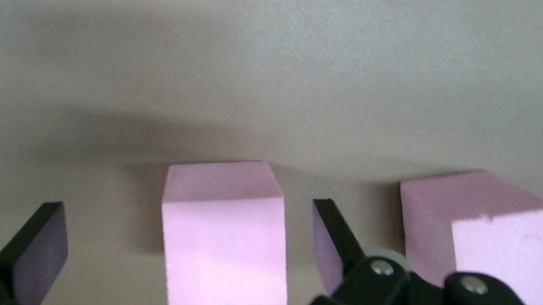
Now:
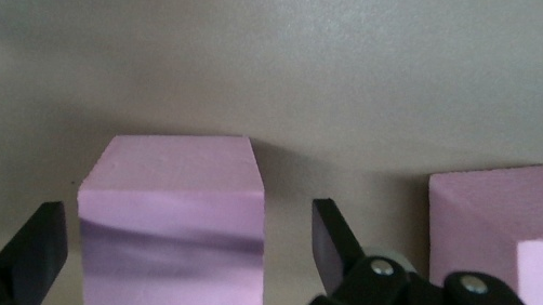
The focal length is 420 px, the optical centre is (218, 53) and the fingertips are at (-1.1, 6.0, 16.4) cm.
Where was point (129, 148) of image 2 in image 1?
[184, 174]
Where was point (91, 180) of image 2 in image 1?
[167, 196]
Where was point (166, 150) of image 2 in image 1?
[210, 174]
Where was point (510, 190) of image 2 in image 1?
[455, 189]
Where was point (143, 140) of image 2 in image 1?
[191, 167]
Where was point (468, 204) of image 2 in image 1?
[426, 201]
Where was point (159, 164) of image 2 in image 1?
[208, 183]
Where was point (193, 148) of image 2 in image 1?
[229, 171]
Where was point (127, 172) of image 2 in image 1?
[189, 189]
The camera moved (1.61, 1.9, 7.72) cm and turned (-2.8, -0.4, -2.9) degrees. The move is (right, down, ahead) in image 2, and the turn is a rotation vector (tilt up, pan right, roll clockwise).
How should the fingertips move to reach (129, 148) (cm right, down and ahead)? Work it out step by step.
Same point in image 1: (184, 174)
Lens distortion: small
Without the rotation = (184, 174) rotated by (2.8, 0.4, 2.9) degrees = (182, 150)
Parallax in x = 182 - 129 = 53 px
Pixels from centre = 182 - 218 = -36 px
Depth = (focal length × move right - pixels from centre × move ahead) / parallax = (420 × 1.61 - (-36) × 7.72) / 53 = (676.2 - (-277.92)) / 53 = 954.12 / 53 = 18.0 cm
Right of the camera = (x - centre x) × depth / focal length = (129 - 218) × 18.0 / 420 = -3.8 cm
Down from the camera = (y - centre y) × depth / focal length = (148 - 53) × 18.0 / 420 = 4.1 cm
From the fingertips = (right, down, depth) - fingertips = (-3.8, 4.1, 18.0) - (-1.1, 6.0, 16.4) = (-2.7, -1.9, 1.6) cm
Is that point where the fingertips would close? no
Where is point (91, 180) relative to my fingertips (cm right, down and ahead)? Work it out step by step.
Same point in image 1: (167, 196)
Lens distortion: small
Without the rotation = (167, 196) rotated by (2.8, 0.4, 2.9) degrees = (164, 171)
Parallax in x = 164 - 91 = 73 px
Pixels from centre = 164 - 218 = -54 px
Depth = (focal length × move right - pixels from centre × move ahead) / parallax = (420 × 1.61 - (-54) × 7.72) / 73 = (676.2 - (-416.88)) / 73 = 1093.08 / 73 = 15.0 cm
Right of the camera = (x - centre x) × depth / focal length = (91 - 218) × 15.0 / 420 = -4.5 cm
Down from the camera = (y - centre y) × depth / focal length = (180 - 53) × 15.0 / 420 = 4.5 cm
From the fingertips = (right, down, depth) - fingertips = (-4.5, 4.5, 15.0) - (-1.1, 6.0, 16.4) = (-3.4, -1.5, -1.4) cm
Is that point where the fingertips would close? maybe
